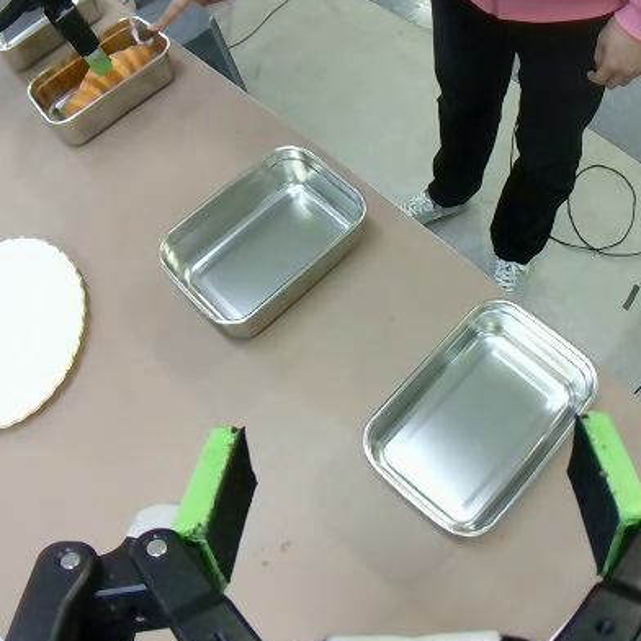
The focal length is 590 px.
Q: Quick one: is the container located at [471, 427] under 90 millimeters wide?
A: nope
Q: What distance separates the container located at [471, 427] from the bread located at [129, 59] (millimeters)?
A: about 624 millimeters
